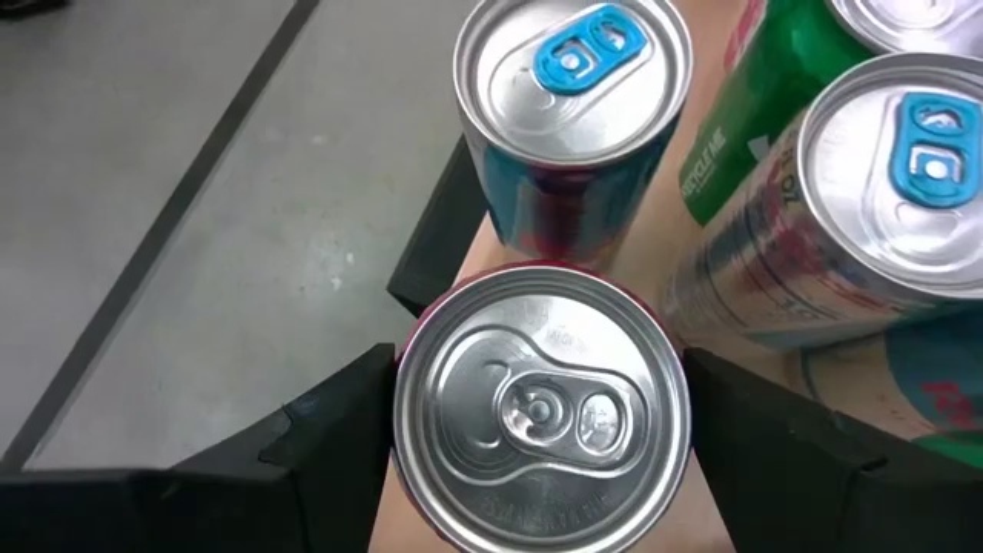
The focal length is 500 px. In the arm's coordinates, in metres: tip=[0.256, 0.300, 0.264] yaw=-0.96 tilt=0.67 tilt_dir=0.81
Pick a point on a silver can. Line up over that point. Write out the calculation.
Silver can: at (541, 413)
Spot straight below the gripper: (541, 367)
Offset right in the picture: about 0.001 m
Offset up in the picture: about -0.011 m
Picture right, in the arm's axes = (cos(yaw), sin(yaw)) = (cos(-0.96), sin(-0.96)) = (0.574, -0.819)
Picture up, in the arm's axes = (-sin(yaw), cos(yaw)) = (0.819, 0.574)
Move = offset right * picture right + offset up * picture up = 0.001 * (0.574, -0.819) + (-0.011) * (0.819, 0.574) = (-0.008, -0.007) m
New position = tip + move = (0.256, 0.300) + (-0.008, -0.007) = (0.248, 0.293) m
Distance to move = sqrt((-0.008)^2 + (-0.007)^2) = 0.011 m
Lined up before the move (within 0.02 m)? 0.011 < 0.02, so yes
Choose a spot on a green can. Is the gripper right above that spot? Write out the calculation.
Green can: at (804, 39)
Spot straight below the gripper: (541, 367)
Offset right in the picture: about 0.069 m
Offset up in the picture: about 0.081 m
Picture right, in the arm's axes = (cos(yaw), sin(yaw)) = (cos(-0.96), sin(-0.96)) = (0.574, -0.819)
Picture up, in the arm's axes = (-sin(yaw), cos(yaw)) = (0.819, 0.574)
Move = offset right * picture right + offset up * picture up = 0.069 * (0.574, -0.819) + 0.081 * (0.819, 0.574) = (0.106, -0.010) m
New position = tip + move = (0.256, 0.300) + (0.106, -0.010) = (0.362, 0.290) m
Distance to move = sqrt(0.106^2 + (-0.010)^2) = 0.106 m
Lined up (within 0.02 m)? 0.106 >= 0.02, so no
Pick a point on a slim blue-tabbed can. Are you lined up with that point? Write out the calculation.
Slim blue-tabbed can: at (572, 66)
Spot straight below the gripper: (541, 367)
Offset right in the picture: about 0.010 m
Offset up in the picture: about 0.058 m
Picture right, in the arm's axes = (cos(yaw), sin(yaw)) = (cos(-0.96), sin(-0.96)) = (0.574, -0.819)
Picture up, in the arm's axes = (-sin(yaw), cos(yaw)) = (0.819, 0.574)
Move = offset right * picture right + offset up * picture up = 0.010 * (0.574, -0.819) + 0.058 * (0.819, 0.574) = (0.053, 0.025) m
New position = tip + move = (0.256, 0.300) + (0.053, 0.025) = (0.309, 0.325) m
Distance to move = sqrt(0.053^2 + 0.025^2) = 0.059 m
Lined up (within 0.02 m)? 0.059 >= 0.02, so no
